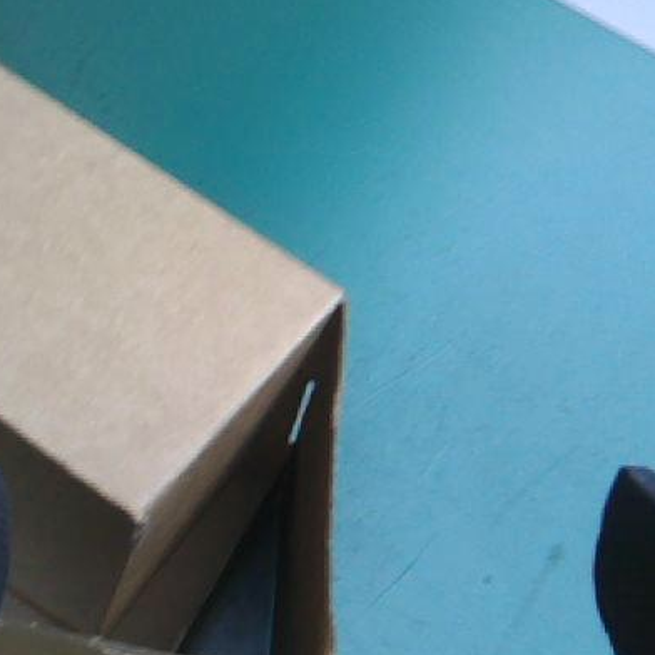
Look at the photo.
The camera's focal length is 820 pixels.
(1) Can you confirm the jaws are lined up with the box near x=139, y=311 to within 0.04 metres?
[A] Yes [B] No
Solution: B
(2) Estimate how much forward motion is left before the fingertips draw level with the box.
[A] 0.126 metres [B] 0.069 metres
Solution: A
